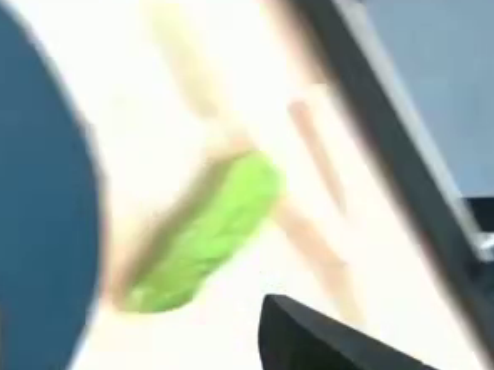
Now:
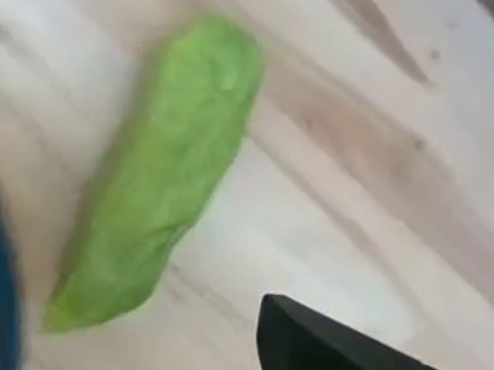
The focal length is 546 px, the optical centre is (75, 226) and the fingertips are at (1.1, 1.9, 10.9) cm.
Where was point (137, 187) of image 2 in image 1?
[196, 234]
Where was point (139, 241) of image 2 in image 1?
[191, 265]
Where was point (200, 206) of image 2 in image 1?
[231, 252]
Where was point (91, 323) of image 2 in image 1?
[150, 311]
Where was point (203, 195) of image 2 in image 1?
[234, 246]
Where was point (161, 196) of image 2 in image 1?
[210, 241]
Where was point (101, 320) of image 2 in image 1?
[156, 310]
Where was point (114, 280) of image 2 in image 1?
[170, 286]
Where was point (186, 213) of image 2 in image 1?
[223, 253]
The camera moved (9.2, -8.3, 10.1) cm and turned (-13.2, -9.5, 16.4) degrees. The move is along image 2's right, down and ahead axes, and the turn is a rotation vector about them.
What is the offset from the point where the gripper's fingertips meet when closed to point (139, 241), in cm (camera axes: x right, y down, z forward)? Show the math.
Same point in image 1: (191, 265)
Lens distortion: small
Without the rotation = (191, 265) rotated by (13.2, 9.5, -16.4) degrees = (280, 88)
Shift in y = 88 - 241 = -153 px
Pixels from centre = 88 - 226 = -138 px
Depth = (focal length · move down - pixels from centre · move ahead) / shift = (546 · (-8.3) - (-138) · 10.1) / (-153) = (-4531.8 - (-1393.8)) / (-153) = -3138 / (-153) = 20.5 cm
Right of the camera = (x - centre x) · depth / focal length = (139 - 75) · 20.5 / 546 = 2.4 cm
Down from the camera = (y - centre y) · depth / focal length = (241 - 226) · 20.5 / 546 = 0.6 cm
From the fingertips = (right, down, depth) - fingertips = (2.4, 0.6, 20.5) - (1.1, 1.9, 10.9) = (1.3, -1.3, 9.6) cm
Between the fingers? no
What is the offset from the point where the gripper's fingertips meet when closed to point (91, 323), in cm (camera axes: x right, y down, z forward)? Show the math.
Same point in image 1: (150, 311)
Lens distortion: small
Without the rotation = (150, 311) rotated by (13.2, 9.5, -16.4) degrees = (248, 148)
Shift in y = 148 - 323 = -175 px
Pixels from centre = 148 - 226 = -78 px
Depth = (focal length · move down - pixels from centre · move ahead) / shift = (546 · (-8.3) - (-78) · 10.1) / (-175) = (-4531.8 - (-787.8)) / (-175) = -3744 / (-175) = 21.4 cm
Right of the camera = (x - centre x) · depth / focal length = (91 - 75) · 21.4 / 546 = 0.6 cm
Down from the camera = (y - centre y) · depth / focal length = (323 - 226) · 21.4 / 546 = 3.8 cm
From the fingertips = (right, down, depth) - fingertips = (0.6, 3.8, 21.4) - (1.1, 1.9, 10.9) = (-0.5, 1.9, 10.5) cm
Between the fingers? no
